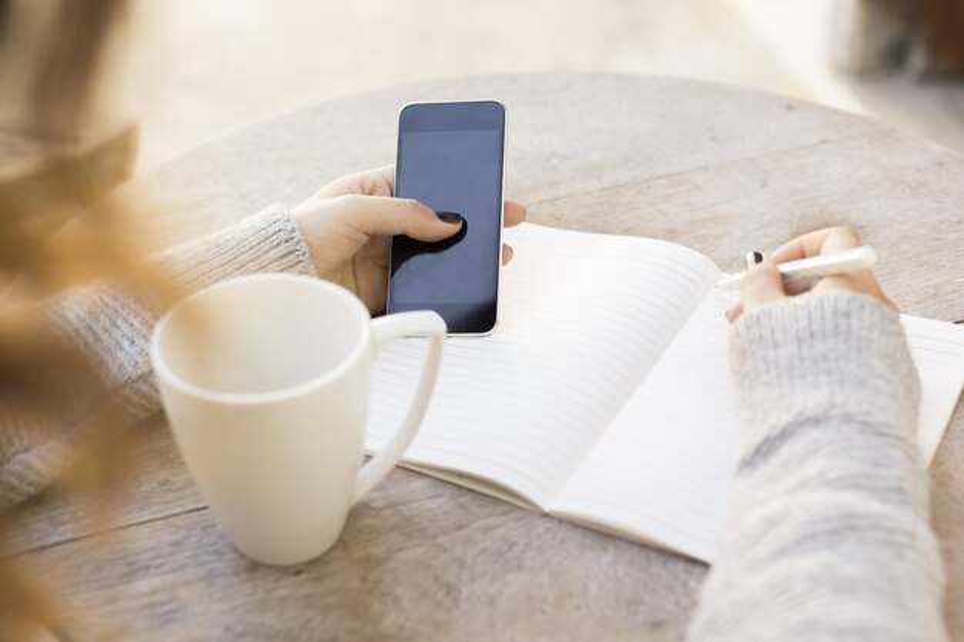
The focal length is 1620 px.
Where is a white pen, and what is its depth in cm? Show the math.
Pixel: (815, 267)
Edge pixels: (716, 284), (875, 256)
Apparent size = sqrt((875 - 716)^2 + (284 - 256)^2) = 161 px
Actual size ≈ 8.4 cm
Distance from the camera = focal length * actual size / apparent size = 1620 * 8.4 / 161 = 84.5 cm
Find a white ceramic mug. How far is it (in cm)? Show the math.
Pixel: (281, 404)
Edge pixels: (271, 274), (290, 561)
Apparent size = sqrt((290 - 271)^2 + (561 - 274)^2) = 288 px
Actual size ≈ 13.3 cm
Distance from the camera = focal length * actual size / apparent size = 1620 * 13.3 / 288 = 74.8 cm
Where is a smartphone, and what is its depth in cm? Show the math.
Pixel: (465, 190)
Edge pixels: (450, 331), (453, 103)
Apparent size = sqrt((453 - 450)^2 + (331 - 103)^2) = 228 px
Actual size ≈ 13.6 cm
Distance from the camera = focal length * actual size / apparent size = 1620 * 13.6 / 228 = 96.6 cm
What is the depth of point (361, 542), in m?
0.799
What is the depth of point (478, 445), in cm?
83.5
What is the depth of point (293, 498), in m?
0.748
